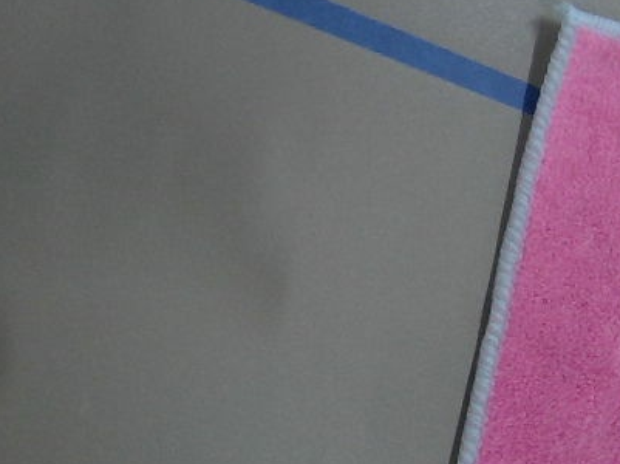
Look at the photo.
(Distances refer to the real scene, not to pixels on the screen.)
Input: Say how far point [467, 232] is from point [415, 232]. Write numbers in words.
Output: two centimetres
Input: How far away does point [415, 232] sit from the point where this was shot? Write numbers in words.
Output: twenty-five centimetres
Input: Quick one: depth of point [170, 286]? Write numbers in words.
Output: twenty-two centimetres
Input: Estimate, in the real 3D scene, the distance from point [310, 51] to point [562, 263]. Write numbers in words.
Output: twelve centimetres
